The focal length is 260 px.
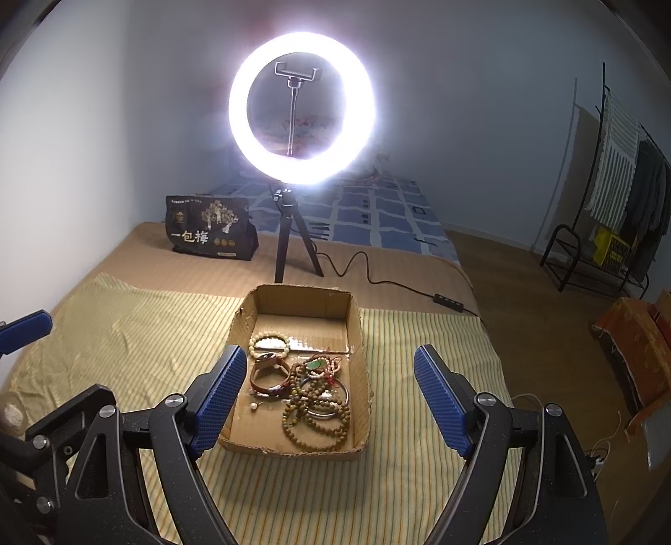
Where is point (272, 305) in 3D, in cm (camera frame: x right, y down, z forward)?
(-9.7, 4.6, 42.4)

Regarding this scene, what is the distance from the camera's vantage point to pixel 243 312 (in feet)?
1.216

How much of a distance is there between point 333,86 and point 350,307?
1.111 feet

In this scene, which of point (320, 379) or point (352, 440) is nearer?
point (352, 440)

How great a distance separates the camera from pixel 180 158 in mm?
766

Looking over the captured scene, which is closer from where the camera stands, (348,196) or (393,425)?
(393,425)

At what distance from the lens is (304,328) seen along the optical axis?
41.4 centimetres

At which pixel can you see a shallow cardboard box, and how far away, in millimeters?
(355, 349), 352 millimeters

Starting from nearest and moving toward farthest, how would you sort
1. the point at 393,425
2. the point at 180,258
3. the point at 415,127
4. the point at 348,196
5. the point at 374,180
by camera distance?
1. the point at 393,425
2. the point at 180,258
3. the point at 348,196
4. the point at 374,180
5. the point at 415,127

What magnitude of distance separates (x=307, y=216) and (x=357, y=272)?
0.352 m

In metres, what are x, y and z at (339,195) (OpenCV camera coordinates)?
(0.039, -0.347, 1.042)

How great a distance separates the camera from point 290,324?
41.7 centimetres

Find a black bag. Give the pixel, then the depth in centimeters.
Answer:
[209, 229], 53.8 centimeters

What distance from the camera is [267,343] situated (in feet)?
1.236

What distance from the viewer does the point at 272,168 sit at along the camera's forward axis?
1.320ft

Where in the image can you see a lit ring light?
(300, 109)

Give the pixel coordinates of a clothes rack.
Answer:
[595, 165]

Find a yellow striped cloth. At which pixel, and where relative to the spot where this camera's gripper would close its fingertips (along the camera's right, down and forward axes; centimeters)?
(138, 348), offset (-32.4, 8.1, 20.5)

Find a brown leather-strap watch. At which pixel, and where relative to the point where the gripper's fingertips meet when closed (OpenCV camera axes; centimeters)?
[268, 377], offset (-8.7, 10.1, 20.4)

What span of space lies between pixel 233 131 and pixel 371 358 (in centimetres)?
44.8

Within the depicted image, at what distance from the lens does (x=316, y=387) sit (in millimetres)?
324

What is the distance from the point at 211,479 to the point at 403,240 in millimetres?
733

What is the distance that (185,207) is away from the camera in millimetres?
518
